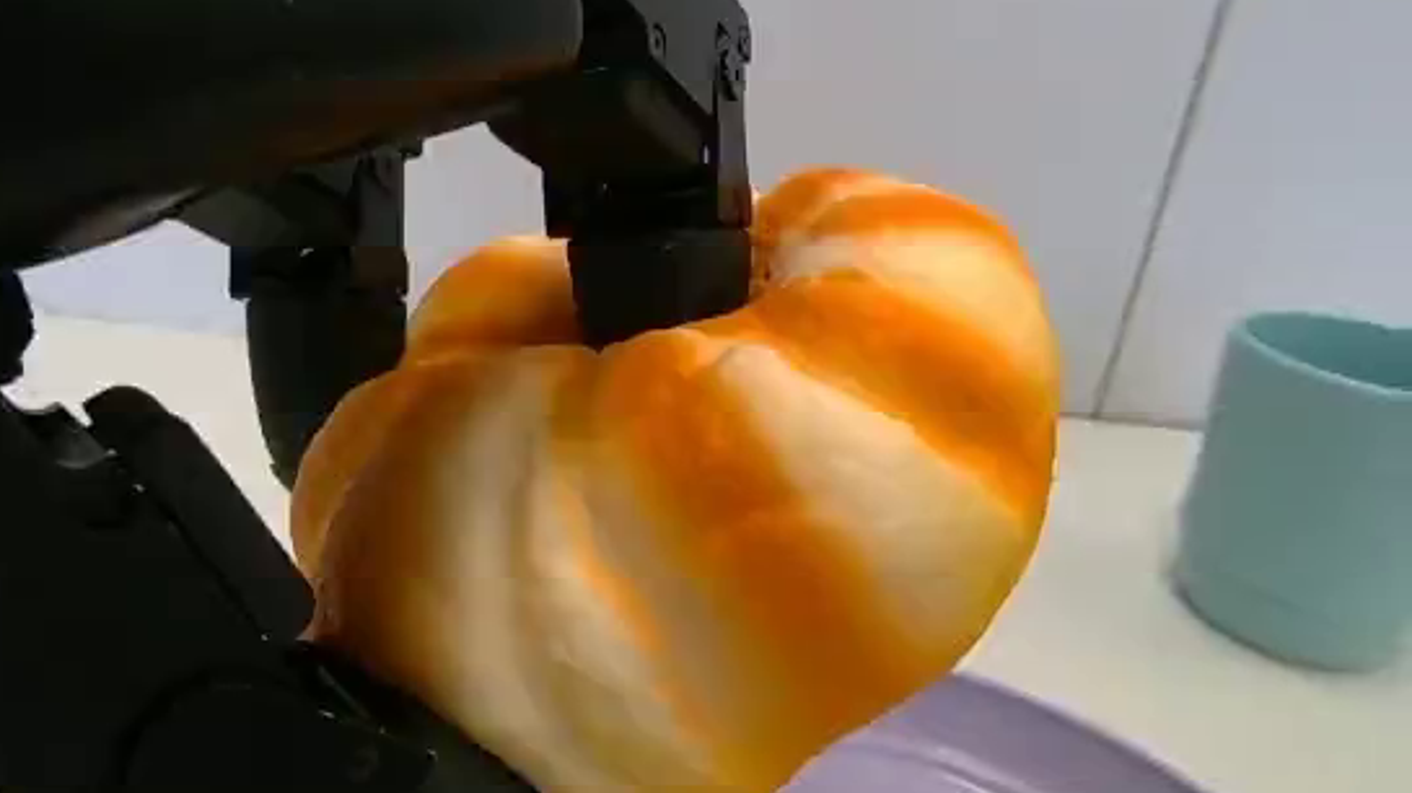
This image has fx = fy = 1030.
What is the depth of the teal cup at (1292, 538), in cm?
35.8
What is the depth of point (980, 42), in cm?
43.5
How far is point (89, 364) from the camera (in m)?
0.471
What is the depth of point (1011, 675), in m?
0.323
